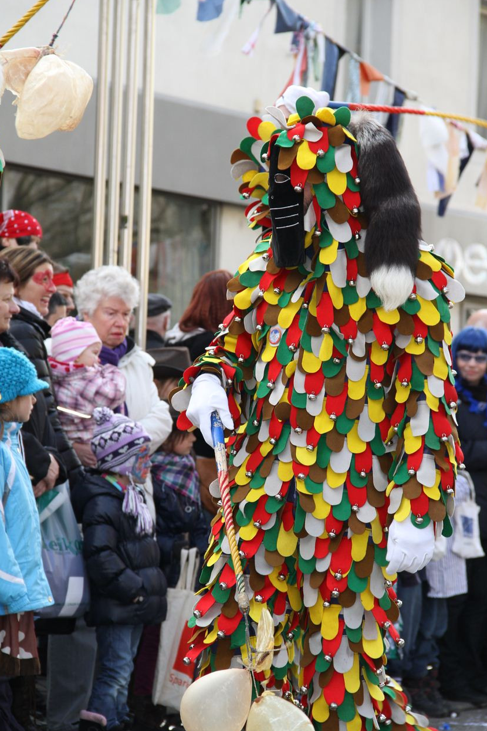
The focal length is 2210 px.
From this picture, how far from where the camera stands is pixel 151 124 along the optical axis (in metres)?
11.8

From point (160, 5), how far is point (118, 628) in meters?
5.36

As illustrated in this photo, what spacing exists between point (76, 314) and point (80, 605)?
529 centimetres

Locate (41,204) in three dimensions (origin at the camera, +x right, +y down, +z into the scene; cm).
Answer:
(-150, -120, 1653)

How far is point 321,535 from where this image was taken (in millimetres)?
6007

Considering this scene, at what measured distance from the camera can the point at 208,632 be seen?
6131 mm

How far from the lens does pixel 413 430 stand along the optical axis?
236 inches

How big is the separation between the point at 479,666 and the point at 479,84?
12.9 m

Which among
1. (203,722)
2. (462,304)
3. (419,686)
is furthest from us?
(462,304)

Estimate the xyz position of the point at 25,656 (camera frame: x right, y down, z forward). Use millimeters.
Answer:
(-713, 951, 7239)

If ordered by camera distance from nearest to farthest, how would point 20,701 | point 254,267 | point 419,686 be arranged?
point 254,267 → point 20,701 → point 419,686

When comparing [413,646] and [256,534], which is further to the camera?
[413,646]

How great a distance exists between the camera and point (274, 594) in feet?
20.0

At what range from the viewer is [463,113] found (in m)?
22.5

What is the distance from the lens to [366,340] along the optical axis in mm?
6204

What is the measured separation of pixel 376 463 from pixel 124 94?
10781 millimetres

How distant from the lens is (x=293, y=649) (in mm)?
6131

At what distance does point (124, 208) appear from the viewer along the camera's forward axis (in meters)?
11.6

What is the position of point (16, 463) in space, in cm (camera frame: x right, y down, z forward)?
(-77, 33, 746)

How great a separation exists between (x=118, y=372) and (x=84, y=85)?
2.61 meters

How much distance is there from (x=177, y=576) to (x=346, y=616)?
3.19 meters

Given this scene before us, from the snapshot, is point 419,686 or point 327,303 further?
point 419,686
